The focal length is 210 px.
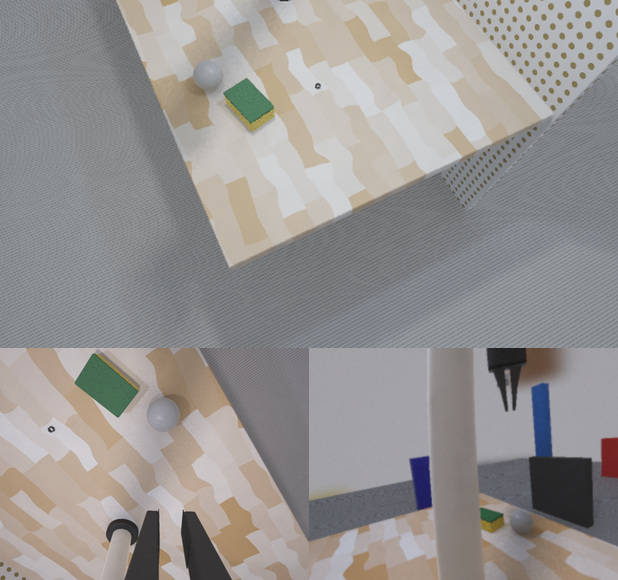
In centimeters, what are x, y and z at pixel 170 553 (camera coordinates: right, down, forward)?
(4.9, 27.0, 63.5)

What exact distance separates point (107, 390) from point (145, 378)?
84 millimetres

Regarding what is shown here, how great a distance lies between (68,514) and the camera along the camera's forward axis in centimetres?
57.7

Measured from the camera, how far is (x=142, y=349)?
40.0 cm

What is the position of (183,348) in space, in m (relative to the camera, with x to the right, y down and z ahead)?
(0.055, -0.219, 0.397)

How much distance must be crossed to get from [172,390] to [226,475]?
0.799 ft

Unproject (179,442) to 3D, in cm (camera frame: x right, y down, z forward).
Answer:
(5.7, -5.0, 47.9)

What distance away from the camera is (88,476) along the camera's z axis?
1.714 feet

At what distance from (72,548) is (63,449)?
32.4 cm

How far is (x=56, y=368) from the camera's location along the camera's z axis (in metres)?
0.416

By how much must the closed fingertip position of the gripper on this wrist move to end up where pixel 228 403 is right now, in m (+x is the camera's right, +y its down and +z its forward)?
(0.145, -0.161, 0.317)

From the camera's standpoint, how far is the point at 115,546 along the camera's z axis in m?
0.515

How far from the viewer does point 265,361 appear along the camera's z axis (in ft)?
3.099

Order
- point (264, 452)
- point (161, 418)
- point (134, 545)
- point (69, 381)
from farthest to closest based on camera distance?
1. point (264, 452)
2. point (134, 545)
3. point (69, 381)
4. point (161, 418)

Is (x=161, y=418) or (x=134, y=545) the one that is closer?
(x=161, y=418)

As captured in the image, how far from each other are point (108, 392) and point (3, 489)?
0.394 meters

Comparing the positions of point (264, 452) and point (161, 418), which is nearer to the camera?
point (161, 418)

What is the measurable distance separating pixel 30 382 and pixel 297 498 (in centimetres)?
144.1

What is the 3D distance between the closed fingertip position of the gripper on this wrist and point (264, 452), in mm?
1177

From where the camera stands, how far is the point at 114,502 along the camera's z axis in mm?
555

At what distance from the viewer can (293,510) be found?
1.302 metres

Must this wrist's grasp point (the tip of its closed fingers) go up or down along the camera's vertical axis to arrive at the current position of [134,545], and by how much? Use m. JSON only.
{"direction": "down", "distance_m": 0.208}

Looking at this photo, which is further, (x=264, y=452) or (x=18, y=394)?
(x=264, y=452)

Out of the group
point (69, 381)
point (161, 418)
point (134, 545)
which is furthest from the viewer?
point (134, 545)

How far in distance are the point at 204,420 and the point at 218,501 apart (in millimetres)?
223

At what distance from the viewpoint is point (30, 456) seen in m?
0.502

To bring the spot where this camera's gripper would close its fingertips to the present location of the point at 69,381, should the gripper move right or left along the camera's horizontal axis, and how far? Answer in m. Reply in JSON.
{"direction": "left", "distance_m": 0.183}
